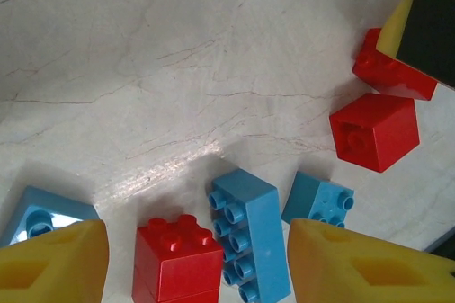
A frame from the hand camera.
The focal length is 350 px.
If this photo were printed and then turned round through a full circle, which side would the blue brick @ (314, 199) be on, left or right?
right

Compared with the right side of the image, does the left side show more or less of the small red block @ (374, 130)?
less

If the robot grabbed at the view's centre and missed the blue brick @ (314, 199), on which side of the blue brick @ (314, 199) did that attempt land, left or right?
left

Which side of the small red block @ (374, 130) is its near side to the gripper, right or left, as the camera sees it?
left

